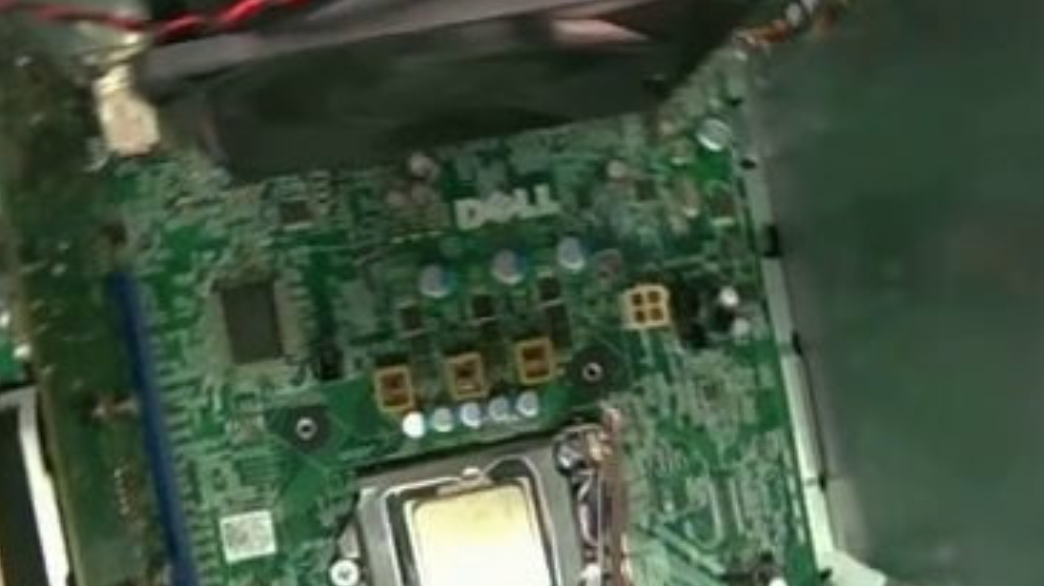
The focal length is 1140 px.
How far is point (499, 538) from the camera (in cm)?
29.0
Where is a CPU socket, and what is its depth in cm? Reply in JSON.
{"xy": [464, 541], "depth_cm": 28.9}
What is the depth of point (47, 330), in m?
0.222
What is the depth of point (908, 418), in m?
0.246
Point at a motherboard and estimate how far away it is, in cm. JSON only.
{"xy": [201, 461], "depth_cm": 28.9}
